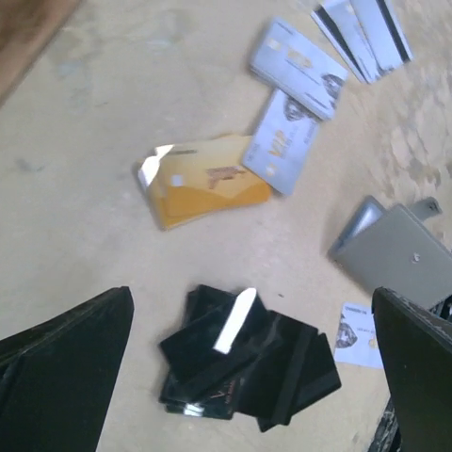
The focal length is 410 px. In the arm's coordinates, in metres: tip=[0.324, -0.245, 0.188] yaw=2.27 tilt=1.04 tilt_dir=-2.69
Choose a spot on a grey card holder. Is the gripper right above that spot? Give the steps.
Grey card holder: at (389, 253)
Spot straight below the gripper: (168, 291)
Gap right in the image ≈ 0.186 m
Gap up in the image ≈ 0.035 m
Image right, in the arm's axes = (cos(yaw), sin(yaw)) = (cos(2.27), sin(2.27)) = (-0.644, 0.765)
Image up, in the arm's axes = (-sin(yaw), cos(yaw)) = (-0.765, -0.644)
Move = gap right × image right + gap up × image up = 0.186 × (-0.644, 0.765) + 0.035 × (-0.765, -0.644) = (-0.147, 0.120) m
Target = tip + move = (0.324, -0.245) + (-0.147, 0.120) = (0.177, -0.125) m
Distance to move = √((-0.147)² + 0.120²) = 0.190 m
Lined up (within 0.02 m)? 0.190 ≥ 0.02, so no
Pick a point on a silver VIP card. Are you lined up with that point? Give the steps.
Silver VIP card: at (275, 155)
Spot straight below the gripper: (168, 291)
Gap right in the image ≈ 0.084 m
Gap up in the image ≈ 0.116 m
Image right, in the arm's axes = (cos(yaw), sin(yaw)) = (cos(2.27), sin(2.27)) = (-0.644, 0.765)
Image up, in the arm's axes = (-sin(yaw), cos(yaw)) = (-0.765, -0.644)
Move = gap right × image right + gap up × image up = 0.084 × (-0.644, 0.765) + 0.116 × (-0.765, -0.644) = (-0.143, -0.010) m
Target = tip + move = (0.324, -0.245) + (-0.143, -0.010) = (0.181, -0.255) m
Distance to move = √((-0.143)² + (-0.010)²) = 0.143 m
Lined up (within 0.02 m)? 0.143 ≥ 0.02, so no
